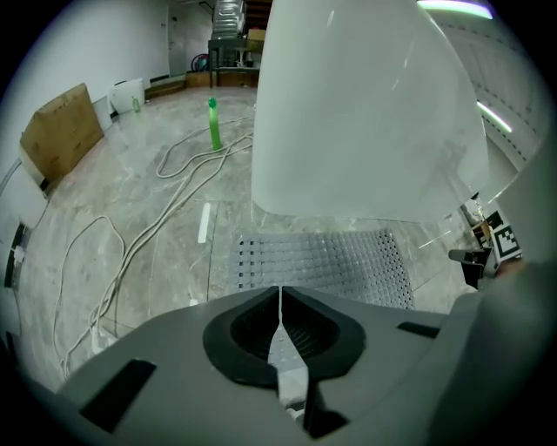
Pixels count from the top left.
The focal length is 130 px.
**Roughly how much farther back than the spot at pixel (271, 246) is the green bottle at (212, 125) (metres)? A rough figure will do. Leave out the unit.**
0.07

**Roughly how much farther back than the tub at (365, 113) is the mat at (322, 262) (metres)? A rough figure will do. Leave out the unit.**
0.19

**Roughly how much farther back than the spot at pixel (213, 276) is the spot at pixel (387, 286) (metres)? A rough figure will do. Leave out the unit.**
0.06

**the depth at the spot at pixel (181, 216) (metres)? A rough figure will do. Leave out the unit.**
0.35

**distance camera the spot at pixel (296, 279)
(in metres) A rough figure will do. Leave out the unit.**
0.32

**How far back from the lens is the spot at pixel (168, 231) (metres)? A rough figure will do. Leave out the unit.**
0.31

